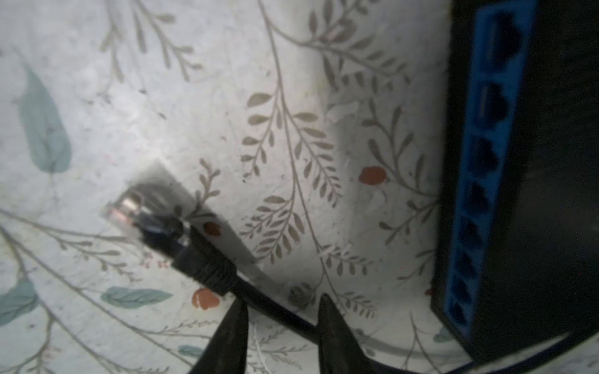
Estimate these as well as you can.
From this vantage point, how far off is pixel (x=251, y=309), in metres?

It's about 0.096 m away.

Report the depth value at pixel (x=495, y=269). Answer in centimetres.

Maybe 7.9 cm.

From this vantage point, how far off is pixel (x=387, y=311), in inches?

That's 4.8 in.

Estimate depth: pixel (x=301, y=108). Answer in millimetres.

It's about 66 mm away.

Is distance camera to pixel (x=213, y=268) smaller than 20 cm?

yes

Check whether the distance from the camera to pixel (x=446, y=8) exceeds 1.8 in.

yes

